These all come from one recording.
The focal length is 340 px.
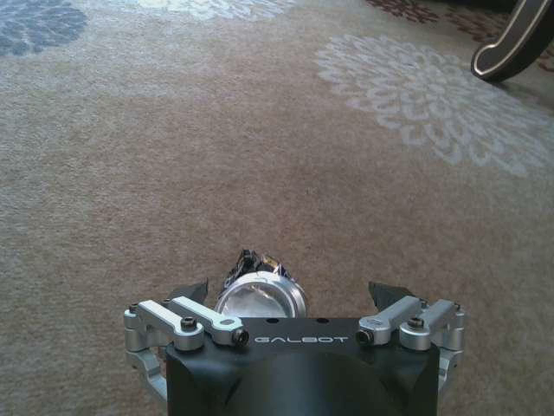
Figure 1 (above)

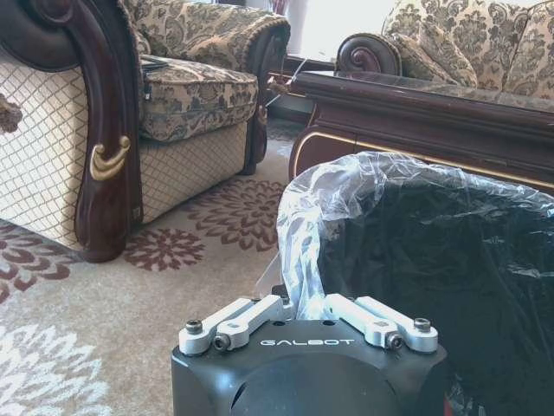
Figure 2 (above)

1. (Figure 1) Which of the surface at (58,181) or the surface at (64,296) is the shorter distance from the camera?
The surface at (64,296)
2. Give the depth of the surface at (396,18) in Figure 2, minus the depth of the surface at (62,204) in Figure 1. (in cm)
175.1 cm
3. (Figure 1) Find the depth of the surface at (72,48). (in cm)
~46.1 cm
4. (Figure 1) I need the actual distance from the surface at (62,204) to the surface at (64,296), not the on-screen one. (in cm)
~8.9 cm
